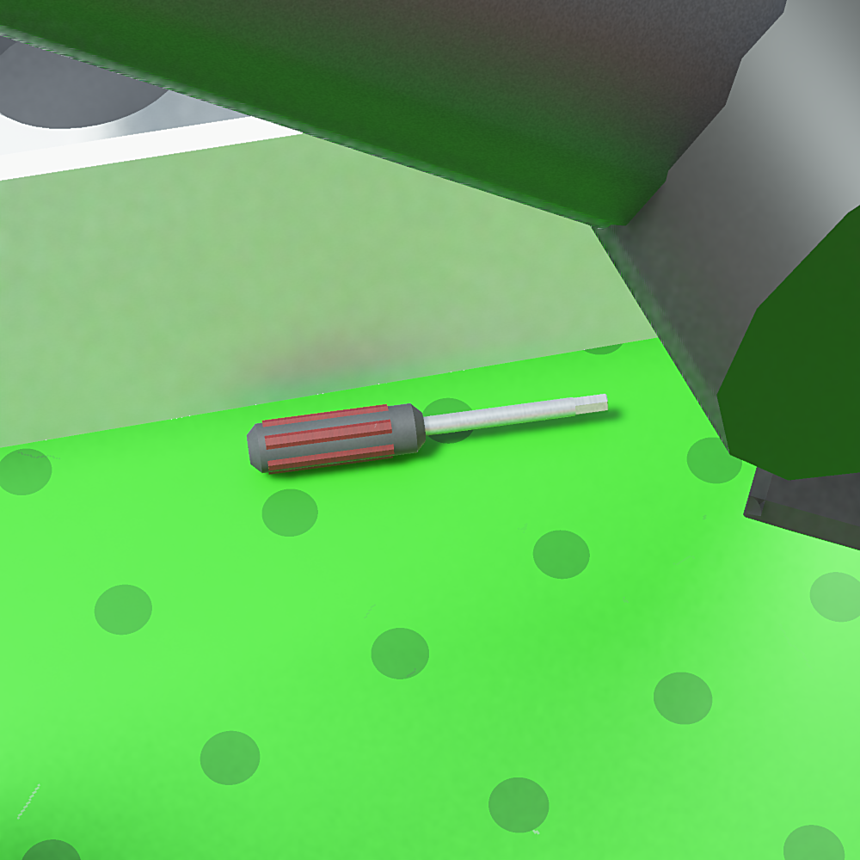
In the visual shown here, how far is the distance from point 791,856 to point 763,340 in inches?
13.93

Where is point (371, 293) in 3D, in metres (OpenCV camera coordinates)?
(-0.017, -0.039, 0.695)

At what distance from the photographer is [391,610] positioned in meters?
0.691

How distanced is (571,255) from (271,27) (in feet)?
1.318

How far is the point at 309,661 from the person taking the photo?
68.1 cm

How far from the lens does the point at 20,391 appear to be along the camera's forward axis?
27.54 inches

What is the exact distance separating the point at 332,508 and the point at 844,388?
377mm

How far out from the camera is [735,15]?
0.319m

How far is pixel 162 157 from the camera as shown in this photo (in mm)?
628

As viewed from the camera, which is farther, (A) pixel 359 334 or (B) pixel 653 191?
(A) pixel 359 334

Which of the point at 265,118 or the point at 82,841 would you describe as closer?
the point at 265,118

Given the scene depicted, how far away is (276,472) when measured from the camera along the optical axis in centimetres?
71.3

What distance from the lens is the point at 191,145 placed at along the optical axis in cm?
62.9

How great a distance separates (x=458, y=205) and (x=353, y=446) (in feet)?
0.269

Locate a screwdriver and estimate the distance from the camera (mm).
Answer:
(383,431), 707 mm

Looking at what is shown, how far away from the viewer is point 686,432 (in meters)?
0.725

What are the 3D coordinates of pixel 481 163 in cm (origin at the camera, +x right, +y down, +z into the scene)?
(0.7, -3.6, 32.9)

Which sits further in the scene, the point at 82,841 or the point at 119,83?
the point at 119,83
